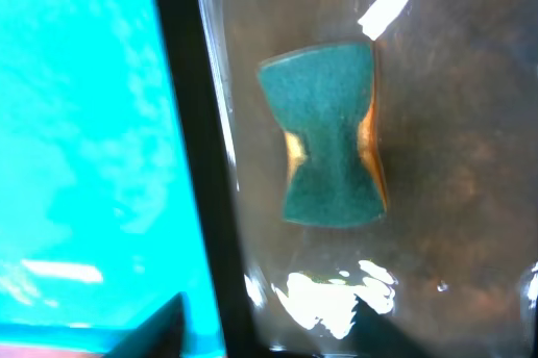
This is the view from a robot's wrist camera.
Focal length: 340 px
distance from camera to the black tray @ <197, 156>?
0.193 m
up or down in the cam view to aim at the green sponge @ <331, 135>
up
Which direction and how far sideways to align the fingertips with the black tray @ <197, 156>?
left: 0.040 m
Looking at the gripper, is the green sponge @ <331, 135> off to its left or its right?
right
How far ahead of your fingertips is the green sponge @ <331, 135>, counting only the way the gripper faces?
0.101 m
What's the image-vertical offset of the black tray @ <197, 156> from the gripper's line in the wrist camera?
up: 0.006 m
